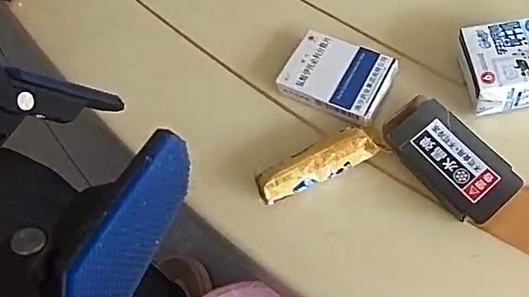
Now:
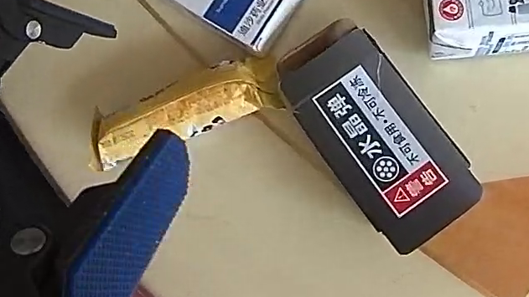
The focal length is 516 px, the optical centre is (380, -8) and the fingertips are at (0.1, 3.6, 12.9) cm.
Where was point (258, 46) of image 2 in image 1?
[368, 116]
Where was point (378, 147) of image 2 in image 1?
[455, 163]
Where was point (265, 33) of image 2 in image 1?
[371, 109]
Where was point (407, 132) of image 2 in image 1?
[471, 153]
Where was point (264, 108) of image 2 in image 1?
[377, 153]
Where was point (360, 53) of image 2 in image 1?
[435, 112]
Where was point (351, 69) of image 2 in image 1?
[431, 121]
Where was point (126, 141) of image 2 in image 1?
[285, 182]
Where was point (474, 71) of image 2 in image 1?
[503, 120]
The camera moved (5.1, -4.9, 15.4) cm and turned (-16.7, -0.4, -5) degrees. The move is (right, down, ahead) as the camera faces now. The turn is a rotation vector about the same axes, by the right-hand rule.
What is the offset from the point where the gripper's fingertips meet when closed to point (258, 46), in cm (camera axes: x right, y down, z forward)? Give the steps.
Same point in image 1: (368, 116)
Lens distortion: small
With the camera's turn undone = (368, 116) rotated by (16.7, 0.4, 5) degrees = (368, -38)
Shift in x = 368 - 258 = 110 px
Pixels from centre = 368 - 380 = -12 px
Depth = (focal length * move right - pixels from centre * move ahead) / shift = (516 * 5.1 - (-12) * 15.4) / 110 = (2631.6 - (-184.8)) / 110 = 2816.4 / 110 = 25.6 cm
Right of the camera ~ -6.2 cm
Down from the camera ~ 2.8 cm
Offset = (right, down, depth) - fingertips = (-6.2, 2.8, 25.6) - (0.1, 3.6, 12.9) = (-6.3, -0.8, 12.7) cm
If I closed now, would that point be between the fingertips? no
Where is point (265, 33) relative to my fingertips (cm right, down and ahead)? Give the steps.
Same point in image 1: (371, 109)
Lens distortion: small
With the camera's turn undone = (371, 109) rotated by (16.7, 0.4, 5) degrees = (371, -44)
Shift in x = 371 - 265 = 106 px
Pixels from centre = 371 - 380 = -9 px
Depth = (focal length * move right - pixels from centre * move ahead) / shift = (516 * 5.1 - (-9) * 15.4) / 106 = (2631.6 - (-138.6)) / 106 = 2770.2 / 106 = 26.1 cm
Right of the camera ~ -5.9 cm
Down from the camera ~ 2.2 cm
Offset = (right, down, depth) - fingertips = (-5.9, 2.2, 26.1) - (0.1, 3.6, 12.9) = (-6.0, -1.4, 13.2) cm
If I closed now, would that point be between the fingertips? no
